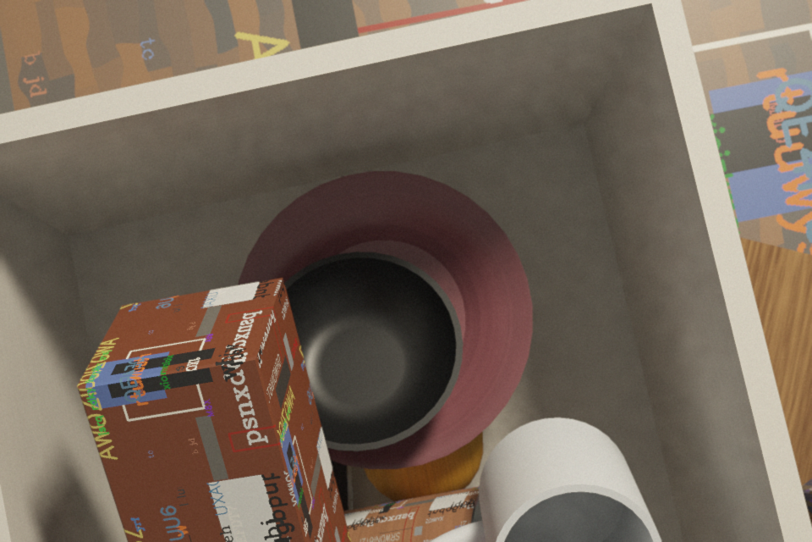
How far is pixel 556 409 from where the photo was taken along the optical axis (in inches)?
30.16

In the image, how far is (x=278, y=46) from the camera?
2.600 feet

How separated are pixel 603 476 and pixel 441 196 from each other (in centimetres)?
17.7

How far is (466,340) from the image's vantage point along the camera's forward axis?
2.304ft

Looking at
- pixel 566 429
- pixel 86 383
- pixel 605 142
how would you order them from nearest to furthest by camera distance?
1. pixel 86 383
2. pixel 566 429
3. pixel 605 142

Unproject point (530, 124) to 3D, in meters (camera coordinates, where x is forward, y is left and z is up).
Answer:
(0.753, -0.064, 0.075)

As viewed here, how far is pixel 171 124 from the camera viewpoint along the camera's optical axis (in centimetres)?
59.1

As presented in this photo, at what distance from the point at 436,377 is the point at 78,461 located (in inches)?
6.69

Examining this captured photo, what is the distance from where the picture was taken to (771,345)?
773 millimetres

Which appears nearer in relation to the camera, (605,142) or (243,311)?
(243,311)

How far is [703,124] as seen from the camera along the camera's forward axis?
56.2 cm

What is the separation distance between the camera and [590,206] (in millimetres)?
778

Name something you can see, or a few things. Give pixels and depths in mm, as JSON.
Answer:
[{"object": "bowl", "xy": [375, 346], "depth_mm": 695}]

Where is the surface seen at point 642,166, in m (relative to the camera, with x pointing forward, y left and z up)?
(0.654, -0.104, 0.046)

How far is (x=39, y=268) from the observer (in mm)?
691

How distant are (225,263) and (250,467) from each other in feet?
0.831

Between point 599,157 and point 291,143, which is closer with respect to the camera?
point 291,143

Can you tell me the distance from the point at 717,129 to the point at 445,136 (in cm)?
15.5
